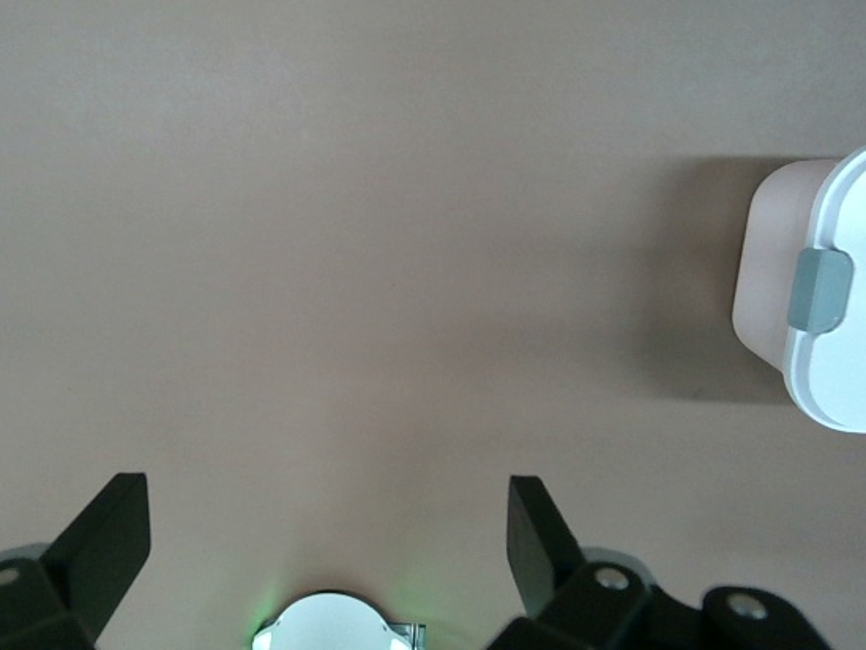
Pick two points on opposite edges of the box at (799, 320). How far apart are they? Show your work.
Physical size ≈ 21.5 cm
Edge pixels: (799, 161), (799, 407)
Apparent size = 407 − 161 = 246 px
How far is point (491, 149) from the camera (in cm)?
60.5
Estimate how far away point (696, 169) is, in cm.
60.2
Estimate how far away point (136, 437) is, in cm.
68.1
